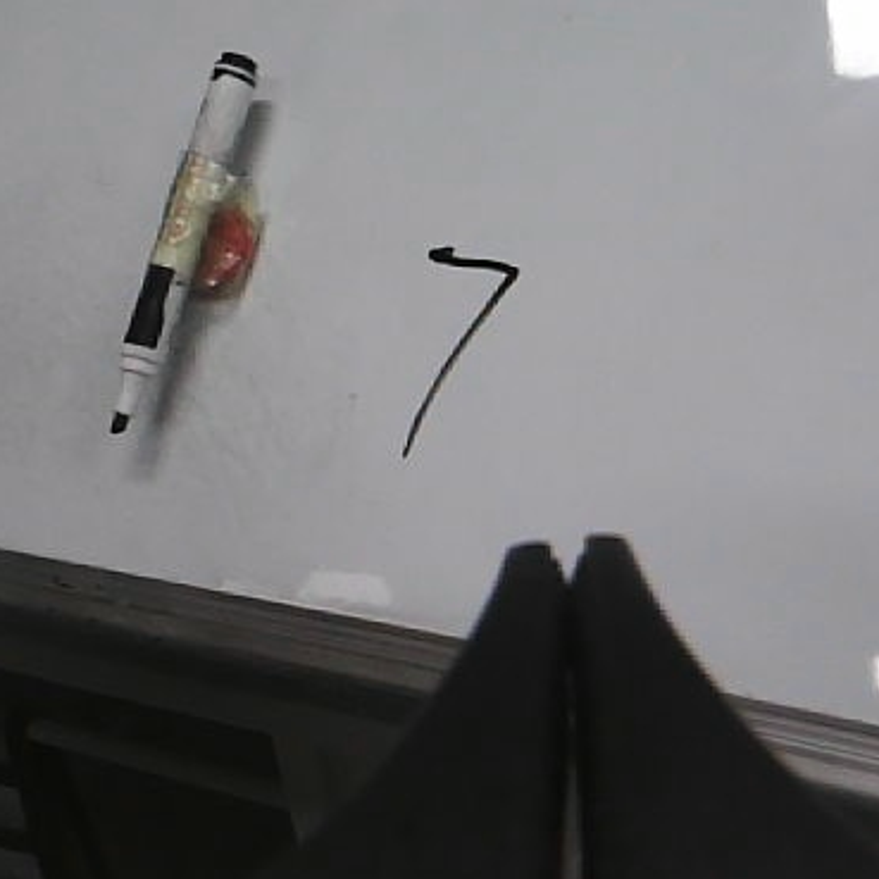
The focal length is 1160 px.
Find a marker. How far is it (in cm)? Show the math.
Pixel: (201, 186)
Opposite edges: (113, 432), (246, 57)
Size in pixels = sqrt((246 - 113)^2 + (432 - 57)^2) = 398 px
True size ≈ 13.5 cm
Distance from the camera = focal length * true size / size in pixels = 1160 * 13.5 / 398 = 39.3 cm
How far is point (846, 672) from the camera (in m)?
0.303
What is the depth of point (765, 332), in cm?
33.3
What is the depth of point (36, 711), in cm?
50.5
